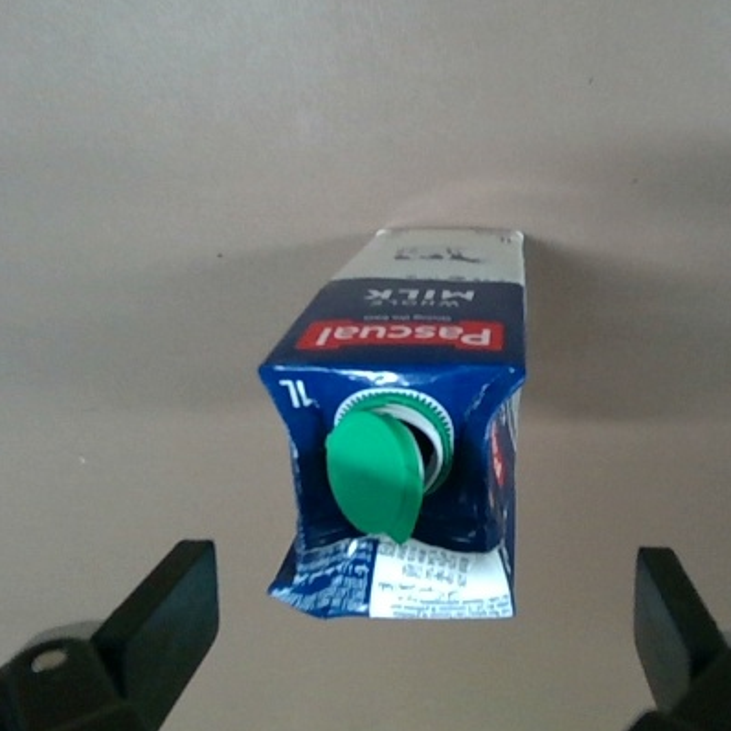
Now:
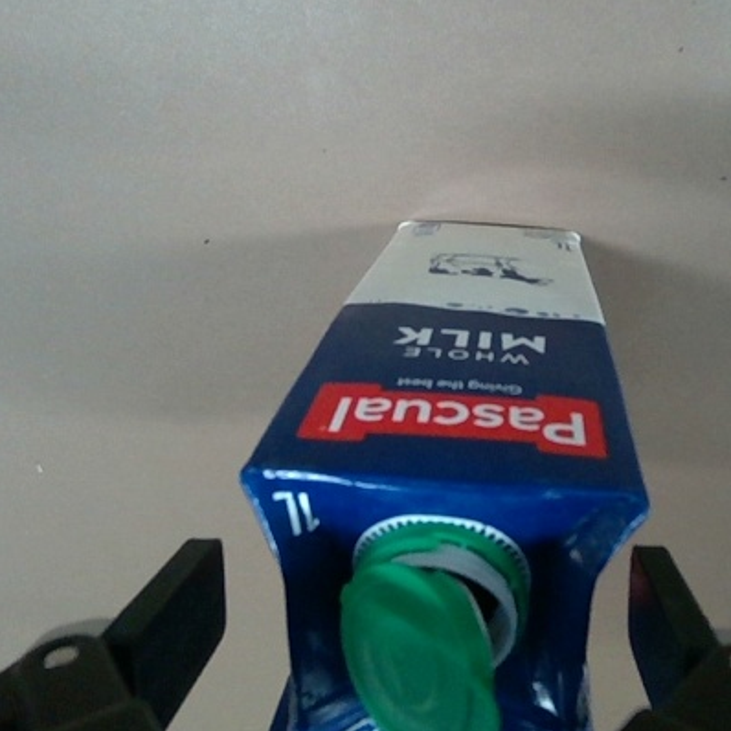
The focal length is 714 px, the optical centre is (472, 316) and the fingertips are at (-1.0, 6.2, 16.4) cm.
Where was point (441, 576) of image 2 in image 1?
[391, 420]
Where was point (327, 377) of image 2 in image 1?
[316, 317]
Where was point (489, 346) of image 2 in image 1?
[432, 297]
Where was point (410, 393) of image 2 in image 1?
[372, 323]
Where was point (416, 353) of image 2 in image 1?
[379, 303]
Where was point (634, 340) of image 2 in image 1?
[575, 318]
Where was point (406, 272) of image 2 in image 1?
[377, 259]
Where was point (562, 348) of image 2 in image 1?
[486, 297]
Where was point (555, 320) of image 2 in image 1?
[485, 282]
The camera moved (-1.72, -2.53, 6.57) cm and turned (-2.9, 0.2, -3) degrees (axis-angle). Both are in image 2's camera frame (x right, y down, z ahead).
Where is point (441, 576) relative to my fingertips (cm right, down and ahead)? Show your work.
Same point in image 1: (391, 420)
Lens distortion: small
Without the rotation = (391, 420) rotated by (2.9, -0.2, 3) degrees = (385, 379)
Disparity in y = 379 - 576 = -197 px
Pixels from centre = 379 - 316 = 63 px
Depth = (focal length * move down - pixels from centre * move ahead) / disparity = (714 * (-2.53) - 63 * 6.57) / (-197) = (-1806.42 - 413.91) / (-197) = -2220.33 / (-197) = 11.3 cm
Right of the camera = (x - centre x) * depth / focal length = (441 - 472) * 11.3 / 714 = -0.5 cm
Down from the camera = (y - centre y) * depth / focal length = (576 - 316) * 11.3 / 714 = 4.1 cm
From the fingertips = (right, down, depth) - fingertips = (-0.5, 4.1, 11.3) - (-1.0, 6.2, 16.4) = (0.5, -2.1, -5.1) cm
Between the fingers? no
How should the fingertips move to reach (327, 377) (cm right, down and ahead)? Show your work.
Same point in image 1: (316, 317)
Lens distortion: small
Without the rotation = (316, 317) rotated by (2.9, -0.2, 3) degrees = (314, 273)
Disparity in y = 273 - 377 = -104 px
Pixels from centre = 273 - 316 = -43 px
Depth = (focal length * move down - pixels from centre * move ahead) / disparity = (714 * (-2.53) - (-43) * 6.57) / (-104) = (-1806.42 - (-282.51)) / (-104) = -1523.91 / (-104) = 14.7 cm
Right of the camera = (x - centre x) * depth / focal length = (327 - 472) * 14.7 / 714 = -3.0 cm
Down from the camera = (y - centre y) * depth / focal length = (377 - 316) * 14.7 / 714 = 1.3 cm
From the fingertips = (right, down, depth) - fingertips = (-3.0, 1.3, 14.7) - (-1.0, 6.2, 16.4) = (-2.0, -4.9, -1.7) cm
Between the fingers? no
